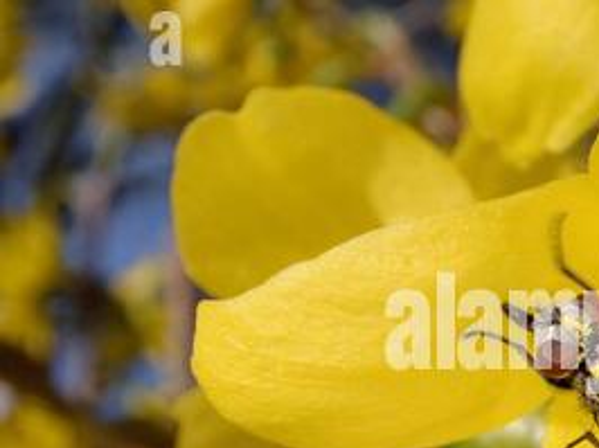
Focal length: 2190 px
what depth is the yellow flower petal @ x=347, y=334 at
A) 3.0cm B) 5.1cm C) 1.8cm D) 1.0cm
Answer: B)
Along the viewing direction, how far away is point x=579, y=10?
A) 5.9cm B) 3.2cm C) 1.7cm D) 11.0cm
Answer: A)
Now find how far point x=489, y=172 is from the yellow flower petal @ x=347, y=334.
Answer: 1.2cm
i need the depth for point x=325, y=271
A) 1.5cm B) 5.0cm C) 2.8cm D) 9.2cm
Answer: B)
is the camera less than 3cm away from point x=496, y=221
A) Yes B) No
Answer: B)
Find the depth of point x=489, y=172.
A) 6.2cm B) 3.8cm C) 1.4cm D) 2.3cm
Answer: A)
